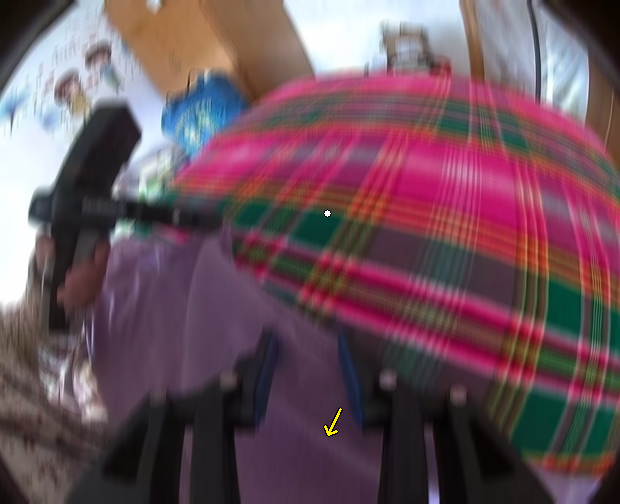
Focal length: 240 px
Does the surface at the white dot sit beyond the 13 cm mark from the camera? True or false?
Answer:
true
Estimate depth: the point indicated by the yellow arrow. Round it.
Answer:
The point indicated by the yellow arrow sits about 10 cm away.
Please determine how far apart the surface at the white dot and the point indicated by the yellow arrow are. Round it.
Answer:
Close to 15 cm.
